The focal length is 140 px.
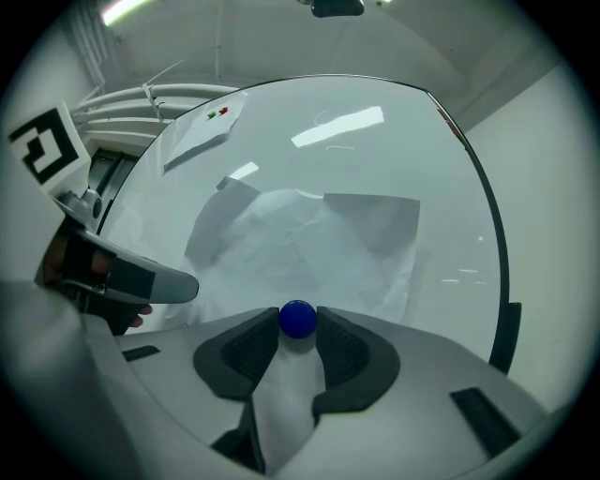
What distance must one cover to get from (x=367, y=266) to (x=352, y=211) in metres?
0.05

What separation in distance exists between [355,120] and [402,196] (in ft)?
0.51

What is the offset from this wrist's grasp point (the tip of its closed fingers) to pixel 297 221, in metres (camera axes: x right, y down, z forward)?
(0.005, -0.067, 0.020)

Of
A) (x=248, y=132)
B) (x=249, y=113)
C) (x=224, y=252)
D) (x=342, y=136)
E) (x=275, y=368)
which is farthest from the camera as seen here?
(x=249, y=113)

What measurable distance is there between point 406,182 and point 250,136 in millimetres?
241

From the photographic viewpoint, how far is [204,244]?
131 mm

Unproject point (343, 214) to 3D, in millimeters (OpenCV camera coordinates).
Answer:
(38, -20, 118)

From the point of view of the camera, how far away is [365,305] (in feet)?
0.31

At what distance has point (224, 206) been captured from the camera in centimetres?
13.2

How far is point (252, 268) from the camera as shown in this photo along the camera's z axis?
121 mm

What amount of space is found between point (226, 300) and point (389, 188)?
0.629 feet

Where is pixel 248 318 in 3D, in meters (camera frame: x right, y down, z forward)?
(-0.035, 0.055, 0.086)

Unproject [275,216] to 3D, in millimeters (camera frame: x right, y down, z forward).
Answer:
(-24, -21, 133)

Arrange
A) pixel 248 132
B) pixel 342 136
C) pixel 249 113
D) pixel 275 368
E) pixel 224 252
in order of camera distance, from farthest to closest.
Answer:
pixel 249 113 > pixel 248 132 > pixel 342 136 > pixel 224 252 > pixel 275 368

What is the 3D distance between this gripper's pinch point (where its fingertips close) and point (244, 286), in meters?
0.04

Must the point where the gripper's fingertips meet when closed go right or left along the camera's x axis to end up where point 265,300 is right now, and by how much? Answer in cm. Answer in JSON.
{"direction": "left", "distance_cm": 2.1}

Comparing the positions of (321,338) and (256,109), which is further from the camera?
(256,109)

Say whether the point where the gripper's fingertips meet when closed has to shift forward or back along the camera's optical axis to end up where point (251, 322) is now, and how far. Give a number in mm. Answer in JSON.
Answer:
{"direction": "back", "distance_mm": 28}

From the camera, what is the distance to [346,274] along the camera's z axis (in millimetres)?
106

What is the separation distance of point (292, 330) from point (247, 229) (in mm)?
100

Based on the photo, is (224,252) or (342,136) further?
(342,136)

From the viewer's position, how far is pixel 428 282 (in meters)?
0.09

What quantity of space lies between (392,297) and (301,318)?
72 mm

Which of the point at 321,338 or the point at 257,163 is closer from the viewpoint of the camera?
the point at 321,338

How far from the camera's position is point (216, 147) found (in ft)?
0.71

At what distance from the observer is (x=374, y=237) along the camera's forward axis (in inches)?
4.17

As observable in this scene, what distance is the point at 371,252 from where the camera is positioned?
4.15 inches
